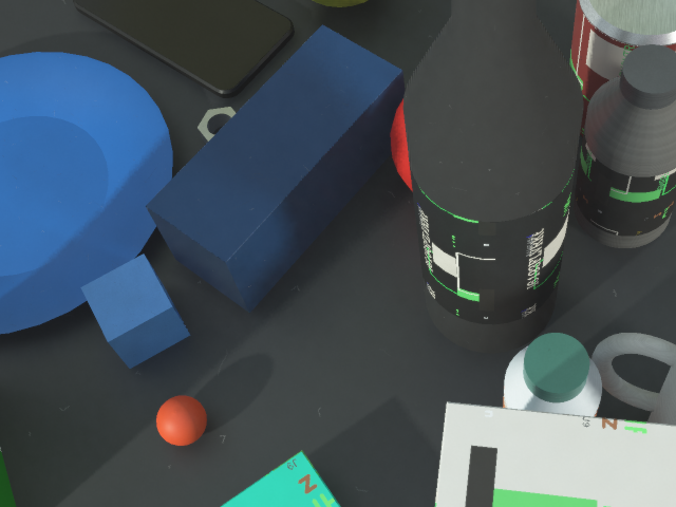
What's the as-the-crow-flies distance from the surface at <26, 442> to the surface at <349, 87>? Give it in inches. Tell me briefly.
distance from the surface at <26, 442> to the surface at <349, 87> is roughly 10.8 inches
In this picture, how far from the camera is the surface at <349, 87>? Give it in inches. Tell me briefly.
The surface at <349, 87> is at a depth of 23.5 inches.
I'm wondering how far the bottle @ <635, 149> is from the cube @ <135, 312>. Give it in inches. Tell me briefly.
A string stretched from the cube @ <135, 312> to the bottle @ <635, 149> would measure 11.1 inches.
